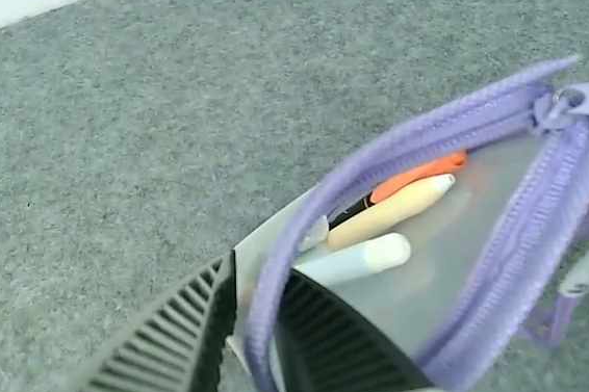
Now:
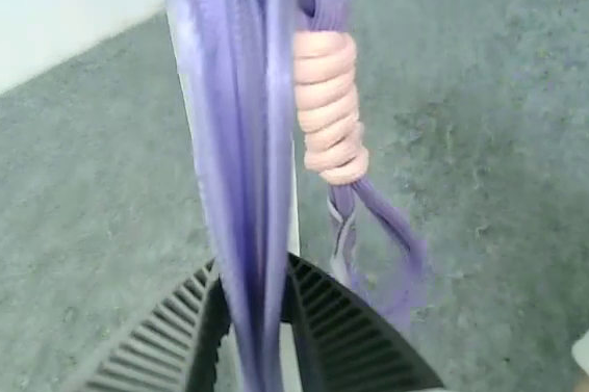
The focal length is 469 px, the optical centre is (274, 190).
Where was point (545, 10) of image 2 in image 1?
out of view
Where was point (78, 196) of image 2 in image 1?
[188, 125]
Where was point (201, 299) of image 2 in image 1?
on the gripper
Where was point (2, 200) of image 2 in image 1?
[115, 108]
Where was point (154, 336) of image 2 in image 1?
on the gripper
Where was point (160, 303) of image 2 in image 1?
on the gripper
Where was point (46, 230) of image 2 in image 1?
[153, 154]
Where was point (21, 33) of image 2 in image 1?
out of view
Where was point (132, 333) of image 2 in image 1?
on the gripper
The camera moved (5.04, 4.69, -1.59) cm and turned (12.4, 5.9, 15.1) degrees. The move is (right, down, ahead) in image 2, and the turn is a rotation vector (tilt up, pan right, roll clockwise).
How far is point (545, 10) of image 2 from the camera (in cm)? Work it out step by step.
In image 1: out of view, so can't triangulate
Depth by eye ~ 46.9 cm
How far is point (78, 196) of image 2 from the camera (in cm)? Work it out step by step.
In image 1: (188, 125)
Lens distortion: small
With the camera's turn undone = (188, 125) rotated by (-12.4, -5.9, -15.1) degrees = (136, 257)
Shift in y = 257 - 196 = 61 px
Pixels from centre = 257 - 190 = 67 px
Depth = (focal length * move down - pixels from centre * move ahead) / shift = (469 * 4.69 - 67 * (-1.59)) / 61 = (2199.61 - (-106.53)) / 61 = 2306.14 / 61 = 37.8 cm
